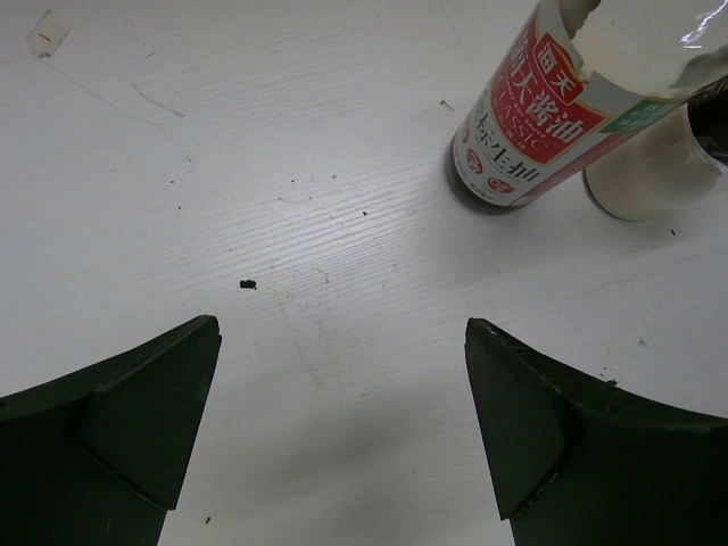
Who is nearer to the camera, the surface at (372, 132) or the surface at (606, 76)? Answer: the surface at (606, 76)
how far away is the surface at (98, 98) from the surface at (606, 76)
Spell it out. Answer: twenty-nine centimetres
How far back from the lens is the surface at (243, 216)? Spell it out. Answer: twenty-eight centimetres
Give me the depth of the surface at (148, 91). Spell it out. Answer: twenty-nine centimetres
What's the depth of the surface at (98, 98) in this frame? Spell it out. Answer: twenty-nine centimetres
How far into the scene is the surface at (451, 342), counting from the camera? Spell it out. Answer: twenty-eight centimetres
How far does the camera sit from the surface at (478, 291)? Spell it out. Answer: twenty-eight centimetres
